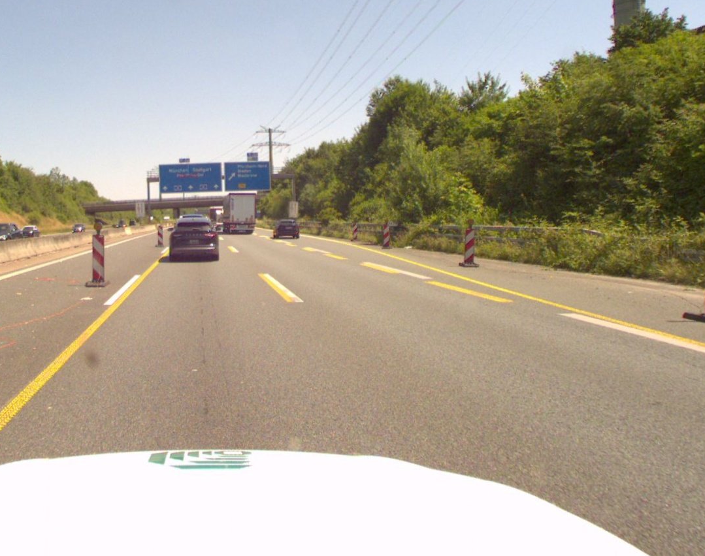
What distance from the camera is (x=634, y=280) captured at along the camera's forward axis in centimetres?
1706

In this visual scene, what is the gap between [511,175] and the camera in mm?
32899

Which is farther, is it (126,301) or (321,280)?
(321,280)

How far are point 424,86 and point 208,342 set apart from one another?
53.9 meters

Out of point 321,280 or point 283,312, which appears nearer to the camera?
point 283,312

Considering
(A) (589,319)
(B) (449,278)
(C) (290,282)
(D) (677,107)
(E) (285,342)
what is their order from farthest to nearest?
(D) (677,107), (B) (449,278), (C) (290,282), (A) (589,319), (E) (285,342)

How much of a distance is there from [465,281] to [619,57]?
21.7m

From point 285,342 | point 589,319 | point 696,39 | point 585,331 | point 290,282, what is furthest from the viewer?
point 696,39

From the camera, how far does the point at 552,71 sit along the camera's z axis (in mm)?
36692

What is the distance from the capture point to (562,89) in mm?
31084

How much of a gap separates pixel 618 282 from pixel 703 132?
8.58 meters

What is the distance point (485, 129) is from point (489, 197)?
24.1 feet

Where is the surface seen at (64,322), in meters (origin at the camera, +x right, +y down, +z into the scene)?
(-4.26, 0.69, 8.73)

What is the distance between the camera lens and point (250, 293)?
12.7 m

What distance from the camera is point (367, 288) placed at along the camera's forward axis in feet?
46.0

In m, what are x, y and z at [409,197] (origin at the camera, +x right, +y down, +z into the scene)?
(2.85, -4.70, 38.69)

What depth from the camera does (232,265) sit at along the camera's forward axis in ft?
66.6

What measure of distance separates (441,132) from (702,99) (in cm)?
2454

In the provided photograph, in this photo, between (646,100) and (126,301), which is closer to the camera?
(126,301)

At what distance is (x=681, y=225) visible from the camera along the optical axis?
21538mm

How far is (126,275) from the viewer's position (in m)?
16.2

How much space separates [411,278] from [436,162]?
21.8 meters

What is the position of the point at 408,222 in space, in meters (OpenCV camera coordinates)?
(2.41, -2.89, 34.40)
